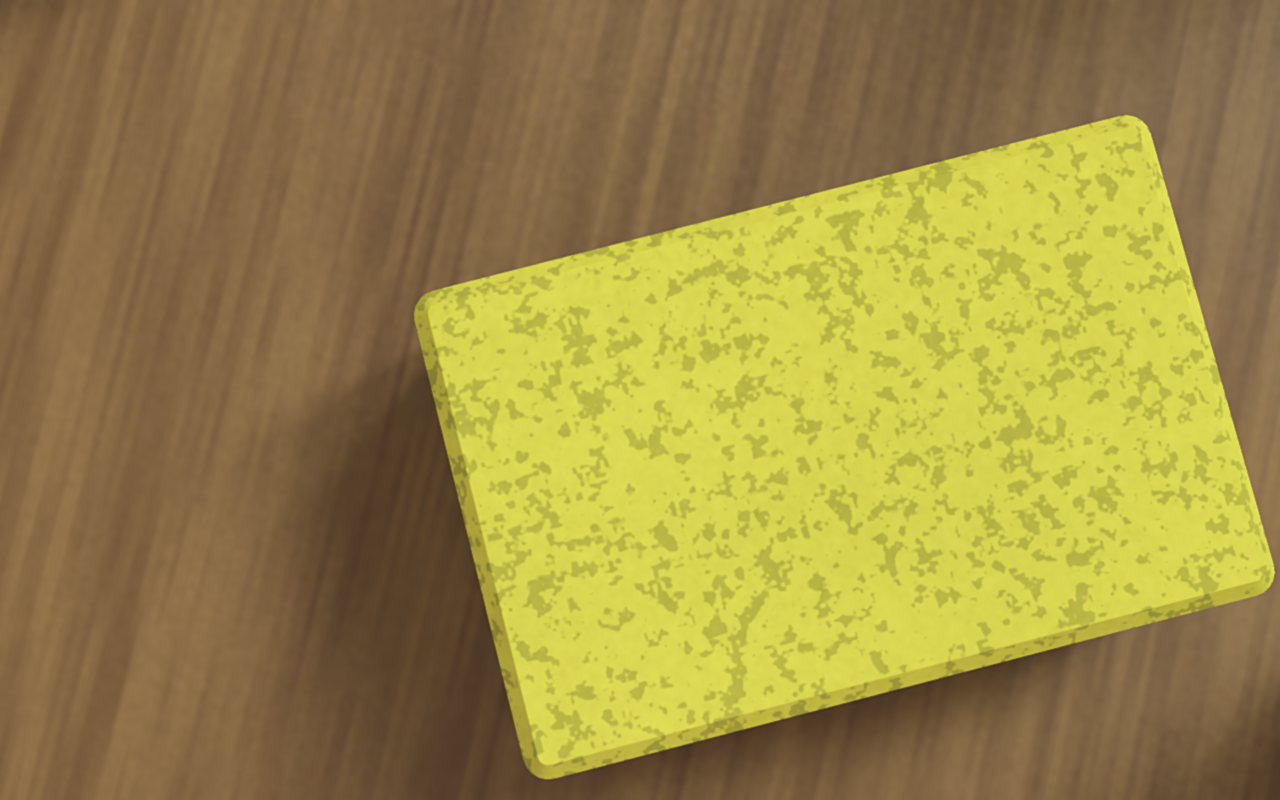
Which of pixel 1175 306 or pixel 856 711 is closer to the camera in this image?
pixel 1175 306

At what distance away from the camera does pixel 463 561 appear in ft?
0.783

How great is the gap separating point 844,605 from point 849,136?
0.257ft

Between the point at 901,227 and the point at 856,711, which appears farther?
the point at 856,711

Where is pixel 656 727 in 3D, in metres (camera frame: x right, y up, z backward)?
(0.002, -0.040, -0.199)

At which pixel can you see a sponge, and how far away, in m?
(840, 446), 0.201 m

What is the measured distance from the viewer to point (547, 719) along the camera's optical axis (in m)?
0.199

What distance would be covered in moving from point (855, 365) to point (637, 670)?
46 millimetres

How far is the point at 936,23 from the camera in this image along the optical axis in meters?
0.245

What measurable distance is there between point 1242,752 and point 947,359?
82 millimetres

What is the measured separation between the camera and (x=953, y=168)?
20.4cm

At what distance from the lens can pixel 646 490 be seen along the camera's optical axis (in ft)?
0.659

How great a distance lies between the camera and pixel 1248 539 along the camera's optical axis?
20.0 centimetres

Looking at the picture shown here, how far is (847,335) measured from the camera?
0.202 m

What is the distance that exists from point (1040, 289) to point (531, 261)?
0.253 ft

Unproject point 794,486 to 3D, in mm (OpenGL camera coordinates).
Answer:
(19, -11, -201)

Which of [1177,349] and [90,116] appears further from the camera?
[90,116]

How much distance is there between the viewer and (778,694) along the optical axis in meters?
0.199
